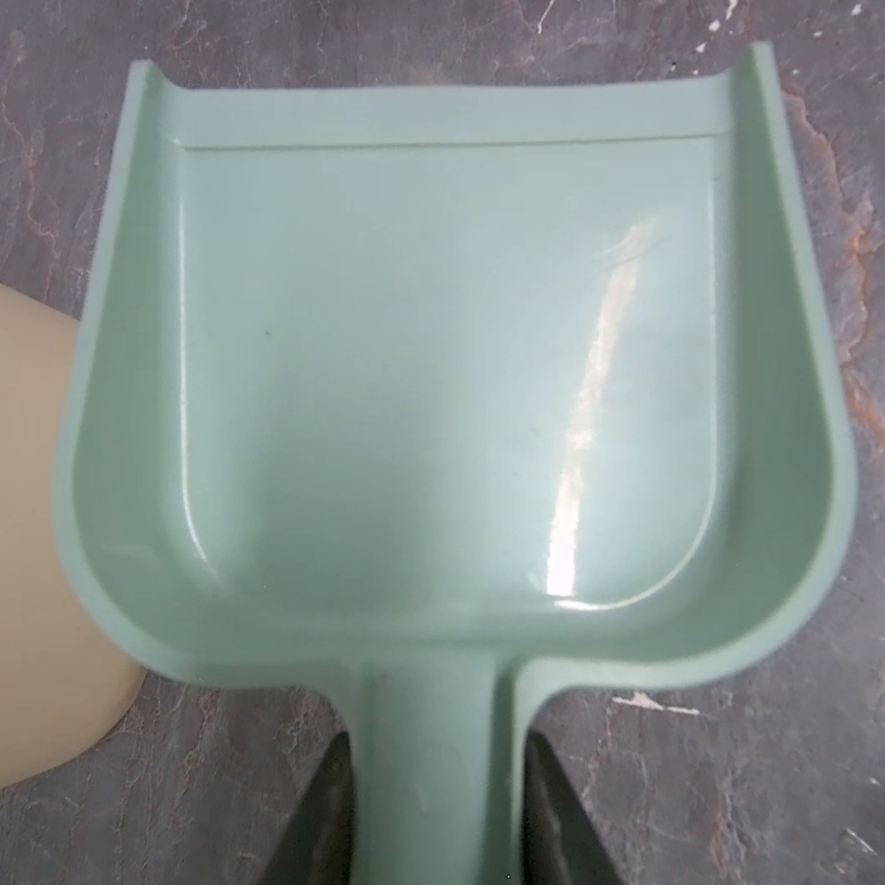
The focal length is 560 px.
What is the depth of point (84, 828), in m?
0.257
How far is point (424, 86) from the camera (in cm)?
25.9
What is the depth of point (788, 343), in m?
0.106
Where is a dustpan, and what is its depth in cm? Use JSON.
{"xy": [452, 366], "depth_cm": 12.6}
